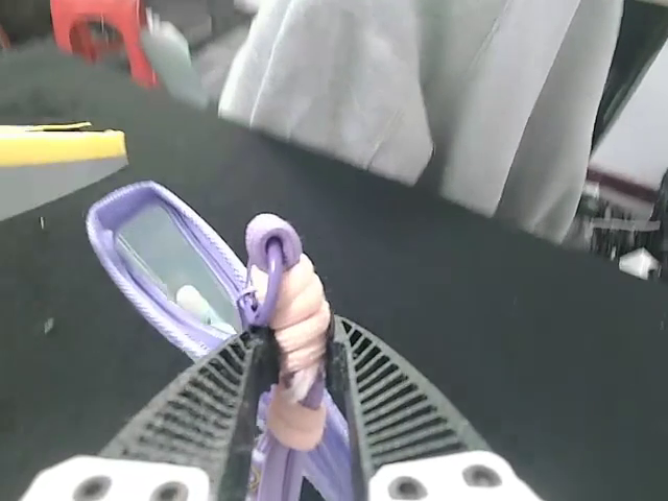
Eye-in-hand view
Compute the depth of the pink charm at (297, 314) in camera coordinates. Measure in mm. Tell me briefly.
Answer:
The camera is separated from the pink charm at (297, 314) by 125 millimetres.
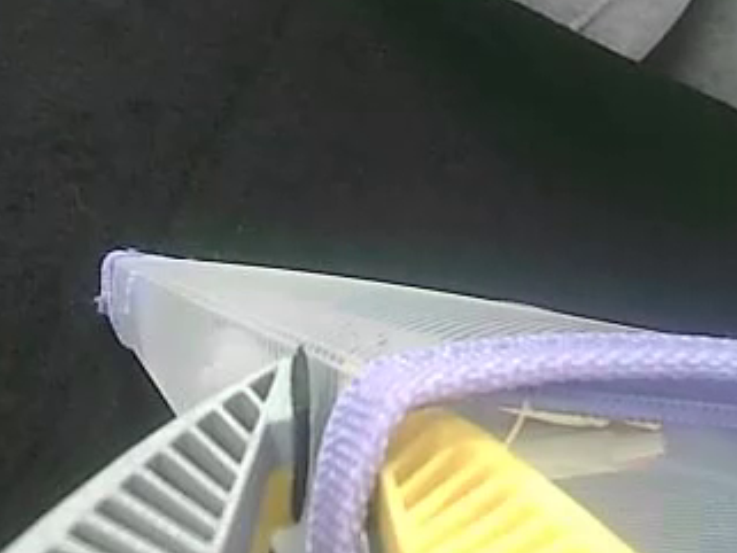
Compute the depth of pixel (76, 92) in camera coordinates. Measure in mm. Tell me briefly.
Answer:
The camera is separated from pixel (76, 92) by 341 millimetres.
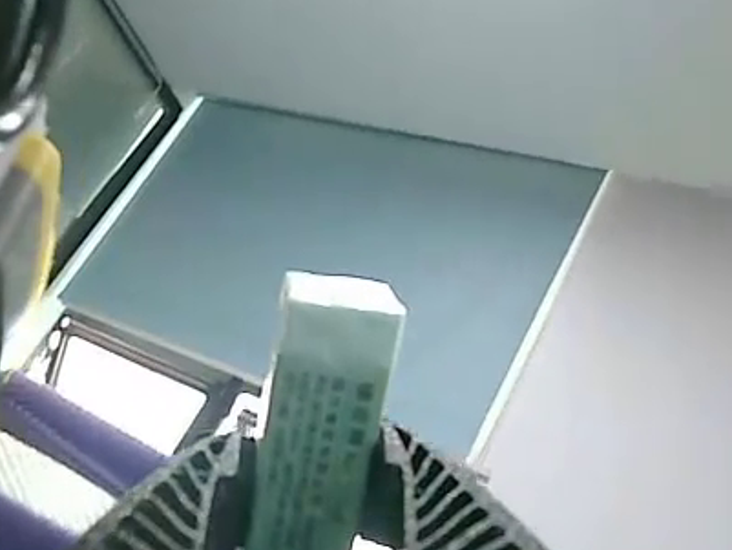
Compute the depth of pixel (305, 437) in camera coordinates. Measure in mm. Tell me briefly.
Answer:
The camera is separated from pixel (305, 437) by 119 millimetres.
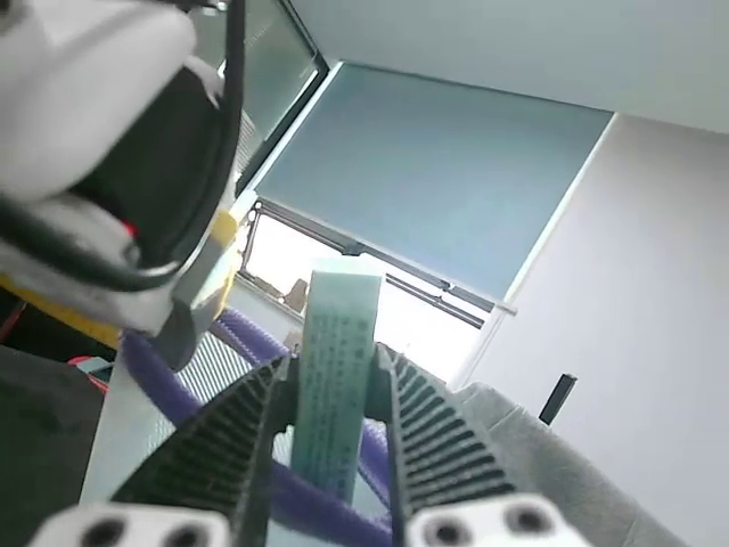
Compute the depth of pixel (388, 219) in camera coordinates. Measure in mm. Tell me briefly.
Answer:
The camera is separated from pixel (388, 219) by 2531 millimetres.
